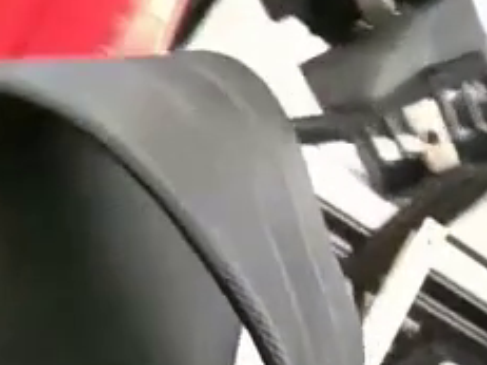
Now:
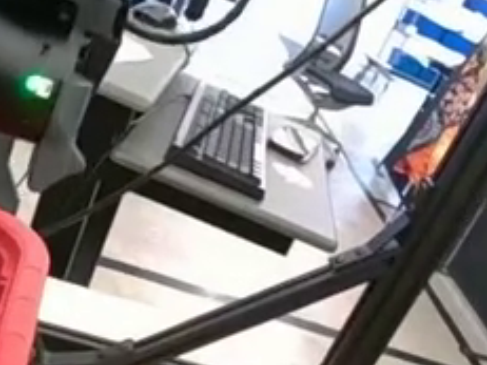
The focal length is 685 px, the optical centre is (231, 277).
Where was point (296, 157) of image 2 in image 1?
out of view
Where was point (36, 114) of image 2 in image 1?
out of view
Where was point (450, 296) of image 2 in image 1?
out of view
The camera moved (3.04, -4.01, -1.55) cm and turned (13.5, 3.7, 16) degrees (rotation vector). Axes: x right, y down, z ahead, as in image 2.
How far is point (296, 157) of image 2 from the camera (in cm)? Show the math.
In image 1: out of view, so can't triangulate
Estimated depth ≈ 132.9 cm
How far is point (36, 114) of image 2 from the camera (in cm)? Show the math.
In image 1: out of view, so can't triangulate
Estimated depth ≈ 29.1 cm
